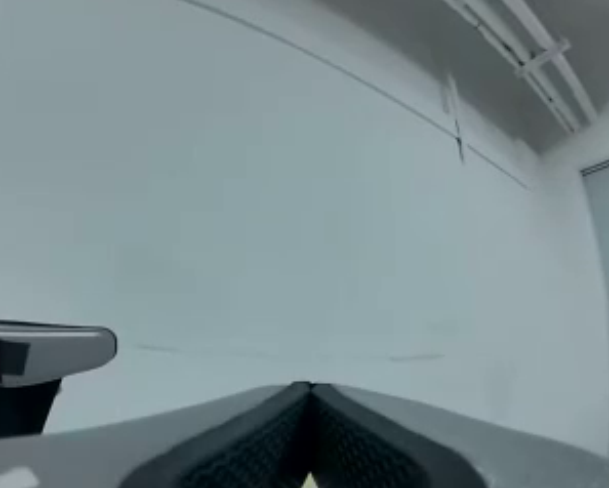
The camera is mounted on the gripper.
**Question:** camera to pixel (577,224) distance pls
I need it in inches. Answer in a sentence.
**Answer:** From the viewpoint of this photo, pixel (577,224) is 71.7 inches away.

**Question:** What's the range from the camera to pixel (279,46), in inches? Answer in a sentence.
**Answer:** The distance between the lens and pixel (279,46) is 40.1 inches.

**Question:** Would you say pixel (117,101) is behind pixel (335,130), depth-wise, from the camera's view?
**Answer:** no

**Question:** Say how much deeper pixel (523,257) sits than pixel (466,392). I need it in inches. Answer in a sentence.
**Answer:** The depth of pixel (523,257) minus the depth of pixel (466,392) comes out to 19.0 inches.

